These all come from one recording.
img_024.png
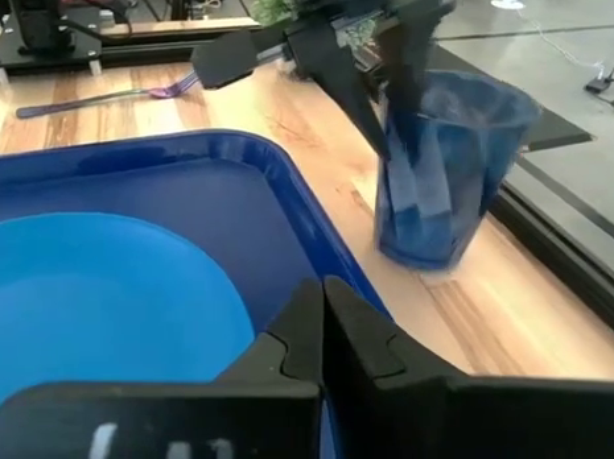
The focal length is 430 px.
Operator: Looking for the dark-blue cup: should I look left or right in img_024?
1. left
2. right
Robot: 2. right
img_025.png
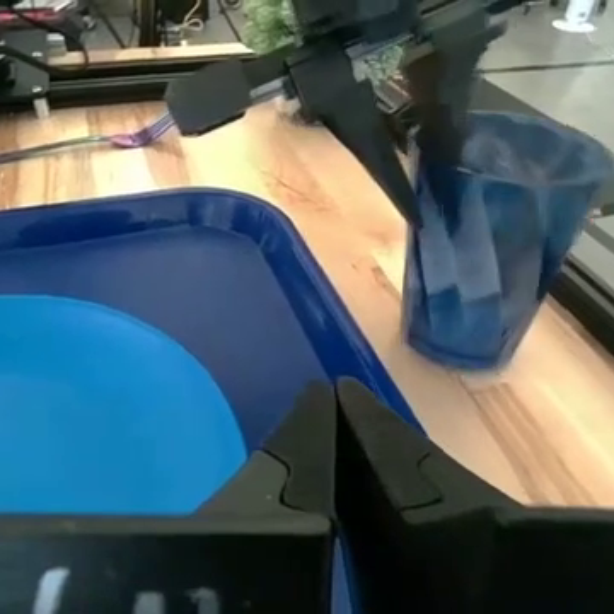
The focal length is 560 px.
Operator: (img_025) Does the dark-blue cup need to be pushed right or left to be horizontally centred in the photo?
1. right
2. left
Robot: 2. left
